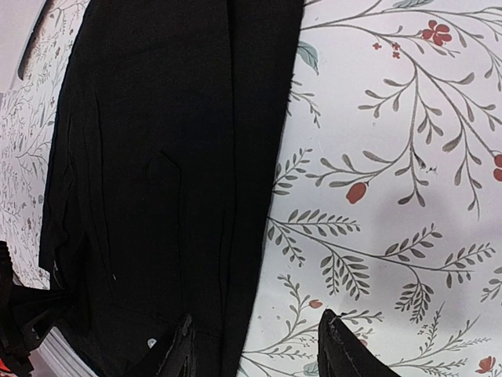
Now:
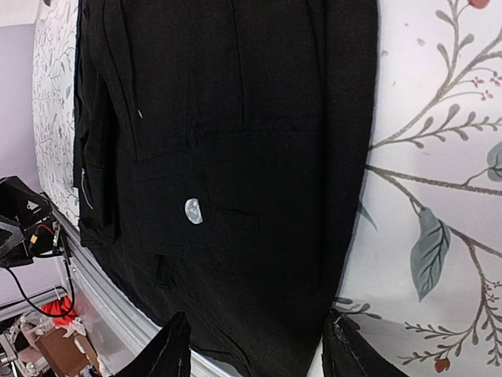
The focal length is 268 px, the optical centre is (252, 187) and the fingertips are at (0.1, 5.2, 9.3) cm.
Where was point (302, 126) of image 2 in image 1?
[212, 333]
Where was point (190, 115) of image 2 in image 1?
[152, 302]
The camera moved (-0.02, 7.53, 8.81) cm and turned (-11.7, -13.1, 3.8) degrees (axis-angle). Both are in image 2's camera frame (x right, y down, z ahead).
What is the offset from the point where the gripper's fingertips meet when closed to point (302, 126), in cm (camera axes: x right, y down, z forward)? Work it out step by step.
In image 1: (212, 333)
Lens distortion: too large to triangulate
Depth ~ 7.6 cm
Right of the camera = (x - centre x) * depth / focal length = (302 - 252) * 7.6 / 268 = 1.4 cm
Down from the camera = (y - centre y) * depth / focal length = (126 - 187) * 7.6 / 268 = -1.7 cm
From the fingertips = (right, down, depth) - fingertips = (1.4, -1.7, 7.6) - (0.1, 5.2, 9.3) = (1.3, -6.9, -1.7) cm
If I closed now, would that point be between the fingertips? no
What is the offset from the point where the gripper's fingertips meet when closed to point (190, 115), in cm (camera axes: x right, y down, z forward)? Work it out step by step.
In image 1: (152, 302)
Lens distortion: too large to triangulate
Depth ~ 10.4 cm
Right of the camera = (x - centre x) * depth / focal length = (190 - 252) * 10.4 / 268 = -2.4 cm
Down from the camera = (y - centre y) * depth / focal length = (115 - 187) * 10.4 / 268 = -2.8 cm
From the fingertips = (right, down, depth) - fingertips = (-2.4, -2.8, 10.4) - (0.1, 5.2, 9.3) = (-2.5, -8.0, 1.1) cm
If I closed now, would that point be between the fingertips? no
